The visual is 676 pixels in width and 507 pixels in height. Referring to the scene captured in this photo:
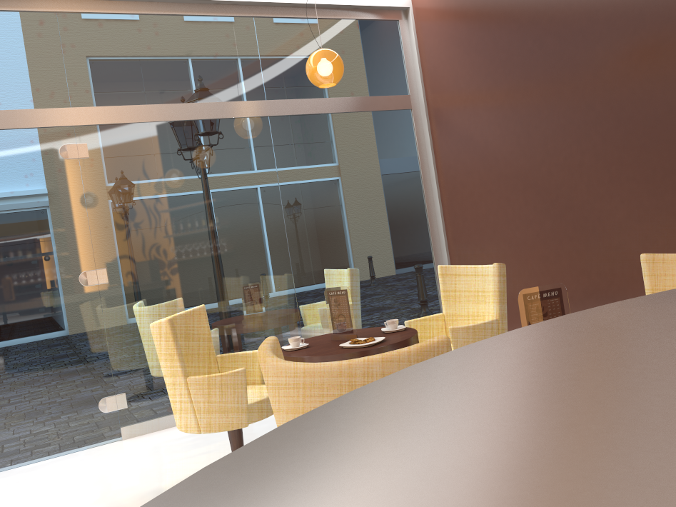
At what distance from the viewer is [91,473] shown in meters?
4.26

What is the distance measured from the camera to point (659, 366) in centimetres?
73

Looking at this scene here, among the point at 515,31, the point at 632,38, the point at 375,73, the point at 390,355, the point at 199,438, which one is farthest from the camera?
the point at 375,73

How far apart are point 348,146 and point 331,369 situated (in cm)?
457

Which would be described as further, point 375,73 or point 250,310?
point 375,73

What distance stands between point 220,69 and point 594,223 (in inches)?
131

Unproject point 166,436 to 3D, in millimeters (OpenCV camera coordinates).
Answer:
(-1326, 1417, 4900)

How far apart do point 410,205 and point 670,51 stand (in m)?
2.85

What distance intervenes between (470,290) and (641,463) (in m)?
4.05

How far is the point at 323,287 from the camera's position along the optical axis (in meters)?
5.83

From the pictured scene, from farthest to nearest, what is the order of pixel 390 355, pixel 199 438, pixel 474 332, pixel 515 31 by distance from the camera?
pixel 515 31
pixel 199 438
pixel 474 332
pixel 390 355

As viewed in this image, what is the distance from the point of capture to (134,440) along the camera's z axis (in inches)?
193

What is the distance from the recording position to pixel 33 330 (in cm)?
475

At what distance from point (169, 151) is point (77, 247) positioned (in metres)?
1.07

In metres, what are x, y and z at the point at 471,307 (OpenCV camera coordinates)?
(0.94, 0.38, 4.46)

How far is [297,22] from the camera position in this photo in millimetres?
5843

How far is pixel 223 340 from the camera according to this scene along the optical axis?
5.39 meters

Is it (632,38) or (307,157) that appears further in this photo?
(307,157)

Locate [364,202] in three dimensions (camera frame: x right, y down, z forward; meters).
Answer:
(0.25, -0.49, 6.07)

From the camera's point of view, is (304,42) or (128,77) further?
(304,42)

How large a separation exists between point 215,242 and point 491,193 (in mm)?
2478

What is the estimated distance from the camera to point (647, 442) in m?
0.51

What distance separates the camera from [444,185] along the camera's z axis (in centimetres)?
627
